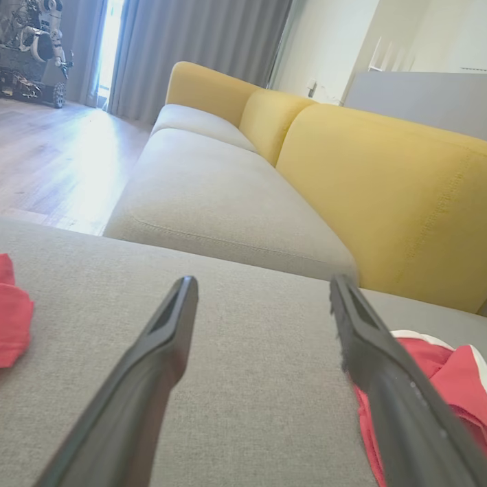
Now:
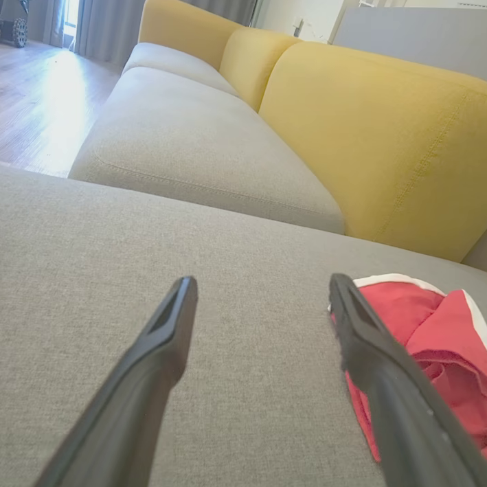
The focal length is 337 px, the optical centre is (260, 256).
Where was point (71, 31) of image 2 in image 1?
[105, 93]
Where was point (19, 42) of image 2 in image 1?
[58, 104]
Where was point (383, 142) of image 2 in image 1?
[394, 198]
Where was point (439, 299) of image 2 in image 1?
[448, 354]
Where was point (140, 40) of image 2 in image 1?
[167, 101]
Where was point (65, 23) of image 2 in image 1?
[100, 86]
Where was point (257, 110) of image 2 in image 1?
[274, 165]
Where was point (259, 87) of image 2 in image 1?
[276, 144]
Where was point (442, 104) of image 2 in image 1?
[448, 165]
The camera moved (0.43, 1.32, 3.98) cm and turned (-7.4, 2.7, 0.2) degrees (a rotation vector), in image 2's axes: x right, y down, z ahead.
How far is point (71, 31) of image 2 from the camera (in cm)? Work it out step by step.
In image 1: (105, 93)
Lens distortion: too large to triangulate
Estimated depth ≈ 292.0 cm
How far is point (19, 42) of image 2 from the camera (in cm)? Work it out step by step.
In image 1: (58, 104)
Lens distortion: too large to triangulate
Estimated depth ≈ 245.0 cm
